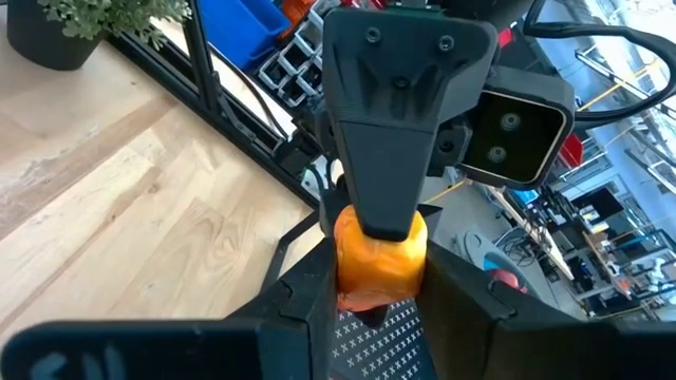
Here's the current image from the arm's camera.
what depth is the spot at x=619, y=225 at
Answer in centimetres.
469.7
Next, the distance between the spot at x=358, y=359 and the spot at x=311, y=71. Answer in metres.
2.011
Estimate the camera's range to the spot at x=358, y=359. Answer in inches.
10.5
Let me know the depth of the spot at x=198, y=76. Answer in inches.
17.9
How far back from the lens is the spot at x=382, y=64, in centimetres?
11.9
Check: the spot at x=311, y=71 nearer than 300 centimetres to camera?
yes
